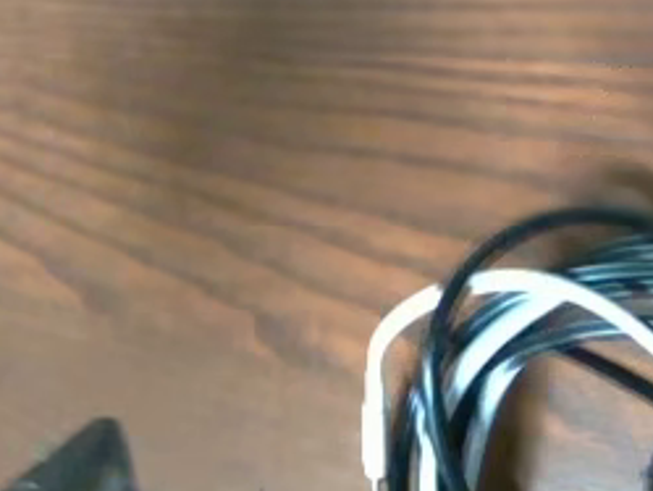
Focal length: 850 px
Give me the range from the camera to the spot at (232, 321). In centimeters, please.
26.2
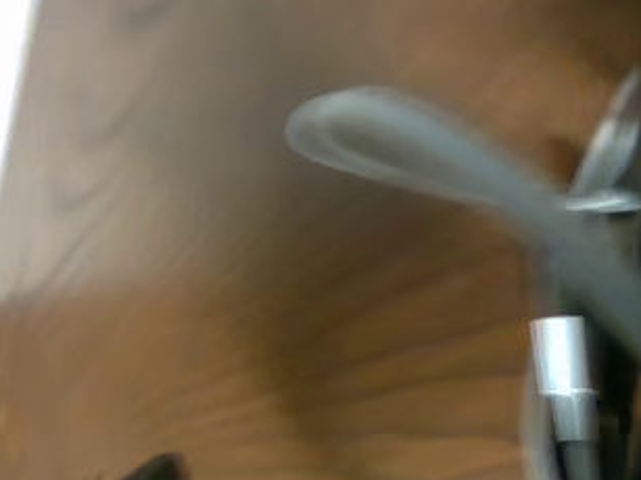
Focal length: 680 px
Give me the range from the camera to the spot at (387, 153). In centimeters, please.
20.9
